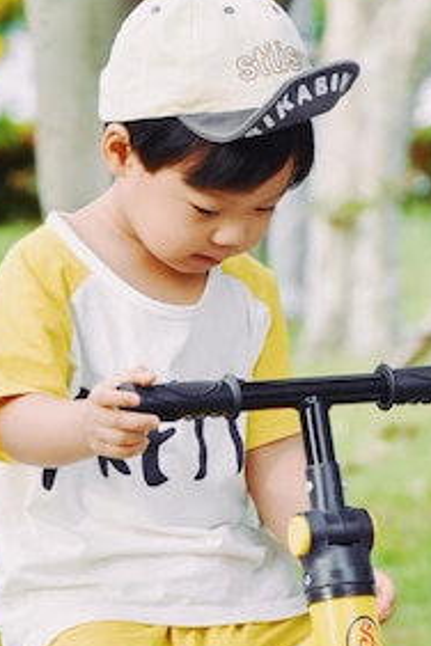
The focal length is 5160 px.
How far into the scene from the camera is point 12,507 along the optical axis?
659 cm

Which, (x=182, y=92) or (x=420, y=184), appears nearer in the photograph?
(x=182, y=92)

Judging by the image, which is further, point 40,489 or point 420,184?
point 420,184

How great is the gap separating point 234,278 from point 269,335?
0.37 ft

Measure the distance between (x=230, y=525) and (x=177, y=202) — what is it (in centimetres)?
48

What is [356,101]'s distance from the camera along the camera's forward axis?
1037 inches

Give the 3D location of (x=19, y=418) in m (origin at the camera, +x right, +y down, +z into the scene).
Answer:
(-0.24, 0.12, 6.25)

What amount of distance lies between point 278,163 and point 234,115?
8 centimetres

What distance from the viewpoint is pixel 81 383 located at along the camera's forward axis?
6.51m

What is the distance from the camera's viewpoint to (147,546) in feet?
21.1

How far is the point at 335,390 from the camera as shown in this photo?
19.6ft

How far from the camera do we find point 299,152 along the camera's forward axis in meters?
6.27

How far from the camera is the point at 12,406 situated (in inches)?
247

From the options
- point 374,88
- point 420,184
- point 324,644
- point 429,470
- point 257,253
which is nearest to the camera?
point 324,644

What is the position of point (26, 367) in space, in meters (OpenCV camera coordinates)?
(-0.23, 0.05, 6.33)

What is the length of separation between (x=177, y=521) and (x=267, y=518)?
0.22m

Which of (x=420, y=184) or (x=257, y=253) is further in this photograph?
(x=420, y=184)

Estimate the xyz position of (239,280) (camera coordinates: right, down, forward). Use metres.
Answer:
(0.03, -0.06, 6.81)

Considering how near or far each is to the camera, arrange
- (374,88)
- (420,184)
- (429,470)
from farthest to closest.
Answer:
(420,184)
(374,88)
(429,470)

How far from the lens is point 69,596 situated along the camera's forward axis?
643cm

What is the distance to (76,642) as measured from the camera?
6.33m

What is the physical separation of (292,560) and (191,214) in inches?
23.5

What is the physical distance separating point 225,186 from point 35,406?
0.35 m
